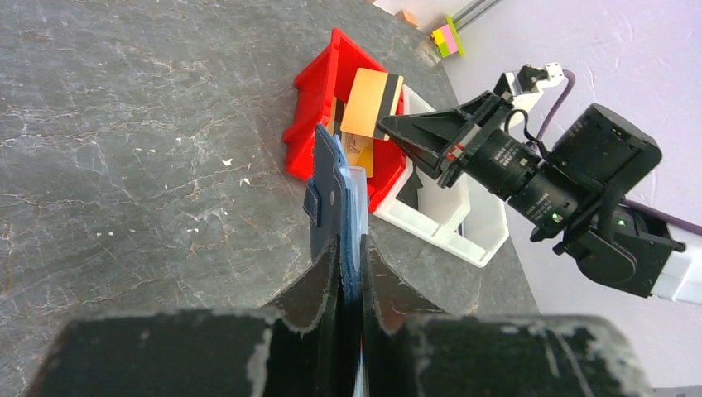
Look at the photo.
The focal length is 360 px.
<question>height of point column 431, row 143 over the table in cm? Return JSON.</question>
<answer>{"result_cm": 12.5}</answer>
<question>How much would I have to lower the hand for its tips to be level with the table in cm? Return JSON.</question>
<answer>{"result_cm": 18.7}</answer>
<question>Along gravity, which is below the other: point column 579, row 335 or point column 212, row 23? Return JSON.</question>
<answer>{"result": "point column 212, row 23"}</answer>
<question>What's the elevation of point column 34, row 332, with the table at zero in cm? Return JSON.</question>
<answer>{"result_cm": 0.0}</answer>
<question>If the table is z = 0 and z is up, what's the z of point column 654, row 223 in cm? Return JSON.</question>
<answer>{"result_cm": 26.0}</answer>
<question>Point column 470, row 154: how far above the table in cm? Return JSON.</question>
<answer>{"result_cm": 16.2}</answer>
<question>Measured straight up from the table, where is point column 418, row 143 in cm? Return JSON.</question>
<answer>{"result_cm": 11.8}</answer>
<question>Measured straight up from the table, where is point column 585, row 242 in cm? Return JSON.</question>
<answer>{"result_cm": 21.3}</answer>
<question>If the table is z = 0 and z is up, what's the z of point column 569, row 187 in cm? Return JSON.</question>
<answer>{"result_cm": 21.6}</answer>
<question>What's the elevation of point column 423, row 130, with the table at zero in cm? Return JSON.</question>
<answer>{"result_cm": 12.3}</answer>
